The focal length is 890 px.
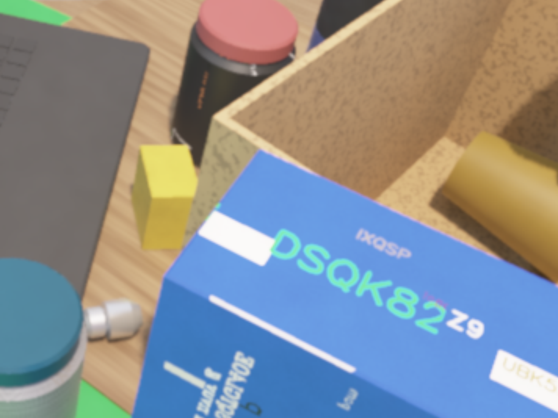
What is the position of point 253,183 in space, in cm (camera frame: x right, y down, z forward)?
(-0.7, -0.7, 24.9)

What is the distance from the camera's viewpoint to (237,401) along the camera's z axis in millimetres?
237

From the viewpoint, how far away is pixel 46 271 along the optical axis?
43.1 cm

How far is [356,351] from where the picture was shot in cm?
21.6

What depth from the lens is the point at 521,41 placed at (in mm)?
689

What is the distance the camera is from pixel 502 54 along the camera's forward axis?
27.65 inches

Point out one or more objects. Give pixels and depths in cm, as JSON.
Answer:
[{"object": "block", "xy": [163, 194], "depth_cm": 56.7}, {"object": "jar", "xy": [7, 370], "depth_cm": 38.7}, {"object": "cup", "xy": [529, 201], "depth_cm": 63.5}]

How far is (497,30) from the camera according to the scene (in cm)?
69.5

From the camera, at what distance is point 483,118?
2.418 feet

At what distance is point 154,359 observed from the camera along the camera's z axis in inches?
9.48
